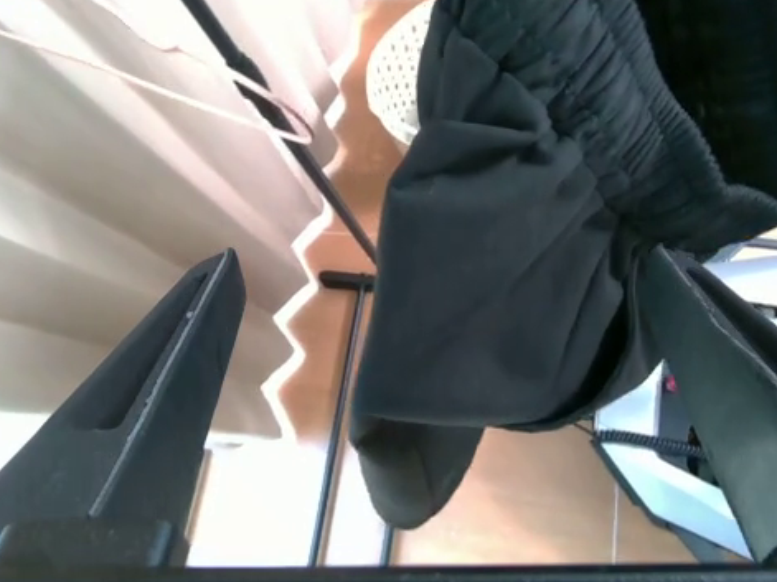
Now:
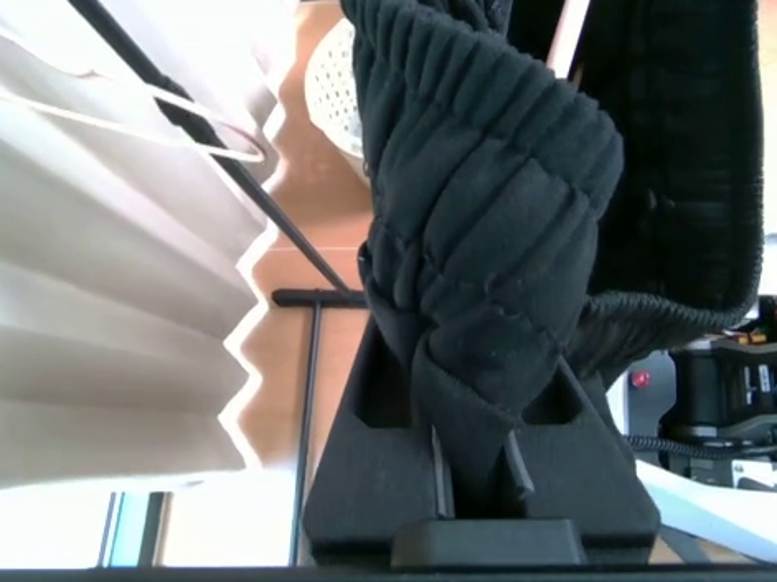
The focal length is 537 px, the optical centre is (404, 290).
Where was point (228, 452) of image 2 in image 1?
[267, 420]
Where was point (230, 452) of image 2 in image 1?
[268, 420]
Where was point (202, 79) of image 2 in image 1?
[274, 63]
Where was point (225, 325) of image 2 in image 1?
[276, 301]
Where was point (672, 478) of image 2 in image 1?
[697, 483]
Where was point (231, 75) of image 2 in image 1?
[300, 63]
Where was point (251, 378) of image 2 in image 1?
[295, 353]
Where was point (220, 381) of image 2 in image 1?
[266, 353]
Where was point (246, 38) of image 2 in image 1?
[316, 29]
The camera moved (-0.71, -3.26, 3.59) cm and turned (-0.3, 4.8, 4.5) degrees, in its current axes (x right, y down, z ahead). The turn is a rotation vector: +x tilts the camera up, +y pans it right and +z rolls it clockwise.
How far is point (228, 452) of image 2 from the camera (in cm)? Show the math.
In image 1: (267, 420)
Lens distortion: small
Corrected for the turn = (267, 420) rotated by (0.3, -4.8, -4.5) degrees = (229, 433)
Parallax in y = 433 - 452 = -19 px
Pixels from centre = 433 - 290 = 143 px
Depth = (focal length * move down - pixels from centre * move ahead) / parallax = (537 * (-3.26) - 143 * 3.59) / (-19) = (-1750.62 - 513.37) / (-19) = -2263.99 / (-19) = 119.2 cm
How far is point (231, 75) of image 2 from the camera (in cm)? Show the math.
In image 1: (300, 63)
Lens distortion: small
Corrected for the turn = (300, 63) rotated by (0.3, -4.8, -4.5) degrees = (234, 66)
Parallax in y = 66 - 75 = -9 px, too small to triangulate
Estimated depth ≈ 107.4 cm
